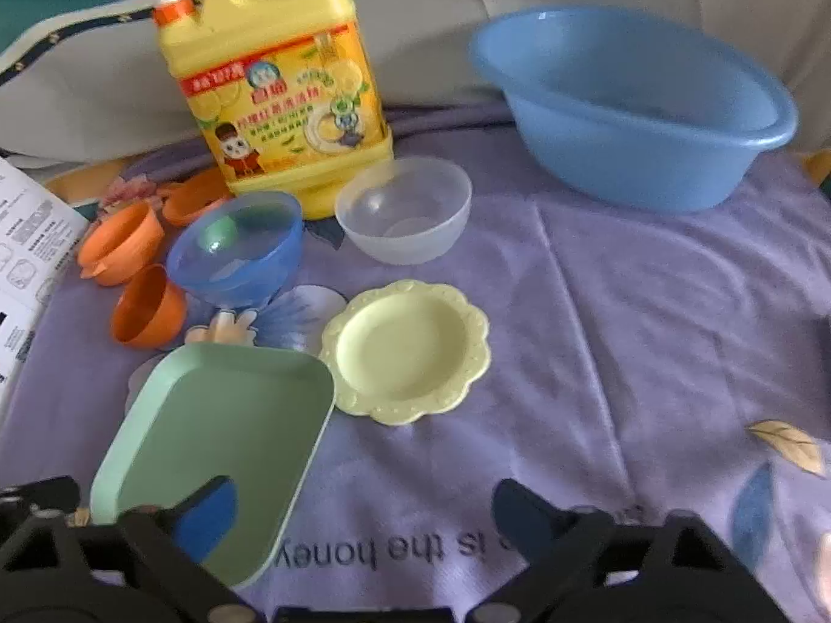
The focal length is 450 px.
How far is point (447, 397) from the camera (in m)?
0.231
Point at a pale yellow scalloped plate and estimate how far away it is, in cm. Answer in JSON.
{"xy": [404, 353], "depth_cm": 25.6}
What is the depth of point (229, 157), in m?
0.336
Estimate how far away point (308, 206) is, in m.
0.354
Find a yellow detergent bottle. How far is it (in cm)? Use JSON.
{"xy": [273, 74], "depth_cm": 27.3}
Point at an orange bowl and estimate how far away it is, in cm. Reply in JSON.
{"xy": [145, 298], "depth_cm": 32.0}
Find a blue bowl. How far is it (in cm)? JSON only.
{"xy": [229, 241], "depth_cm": 33.7}
